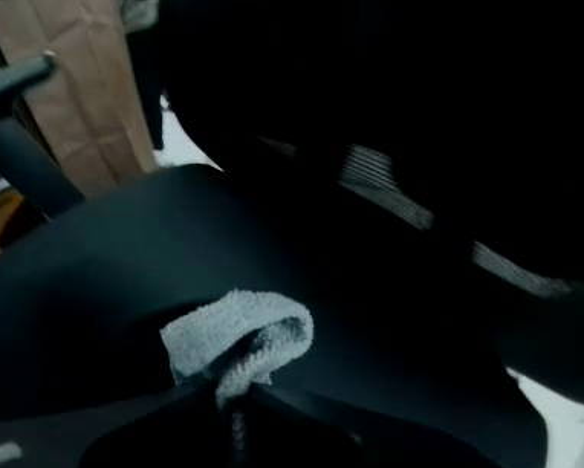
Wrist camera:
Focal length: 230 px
Q1. The seat seen at (112,279) — depth (cm)?
A1. Around 15.2 cm.

Q2. In three-dimensional space, how far apart are the spot at (38,172) and the seat seen at (112,279) (cm)?
A2. Around 18.5 cm.

Q3. Which is closer to the camera if you compare the spot at (48,169) and the grey cloth seen at (242,329)?
A3. The grey cloth seen at (242,329).

Q4. Is it the spot at (222,190) or the spot at (123,243) that's farther from the camera?
A4. The spot at (222,190).

Q5. Determine the distance from the spot at (115,143) to the grey cloth seen at (242,329). [cm]
A5. Around 75.8 cm.

Q6. I want to know how far the spot at (40,164) is from the camera. [cm]
A6. Around 17.0 cm.

Q7. Check whether the spot at (38,172) lies at a greater depth than the spot at (115,143). (Y/N)
A7. N.

